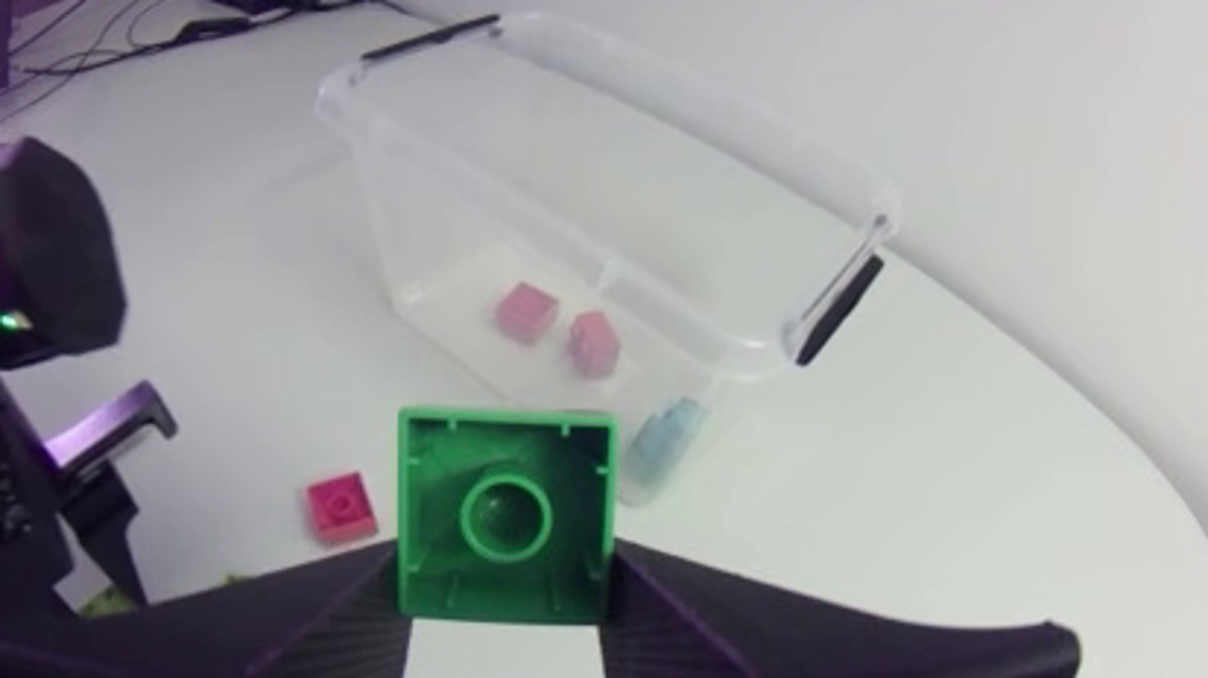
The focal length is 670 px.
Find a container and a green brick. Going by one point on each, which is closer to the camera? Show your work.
Container: at (586, 191), depth ≈ 46.5 cm
Green brick: at (510, 471), depth ≈ 9.6 cm
Depths: 9.6 < 46.5
Closer: green brick
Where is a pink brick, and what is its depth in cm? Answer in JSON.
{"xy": [527, 308], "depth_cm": 32.4}
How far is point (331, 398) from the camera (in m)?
0.42
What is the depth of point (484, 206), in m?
0.28
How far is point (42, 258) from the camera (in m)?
0.15
